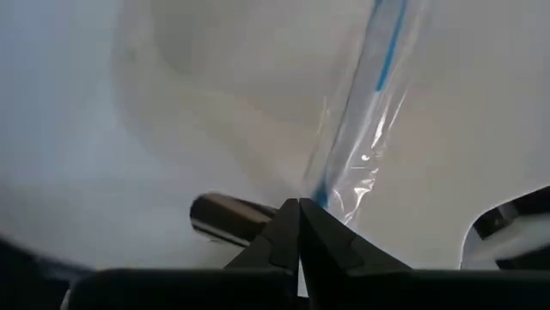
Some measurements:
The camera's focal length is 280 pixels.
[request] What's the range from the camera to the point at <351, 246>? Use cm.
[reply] Approximately 6.7cm.
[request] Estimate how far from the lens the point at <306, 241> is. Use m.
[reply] 0.088m from the camera.
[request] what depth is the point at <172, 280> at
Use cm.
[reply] About 3.4cm from the camera.
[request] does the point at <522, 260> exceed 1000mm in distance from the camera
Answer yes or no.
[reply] No
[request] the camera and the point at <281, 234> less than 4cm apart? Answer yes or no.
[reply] No
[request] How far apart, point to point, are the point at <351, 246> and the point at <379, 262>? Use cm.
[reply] It comes to 0.8cm.
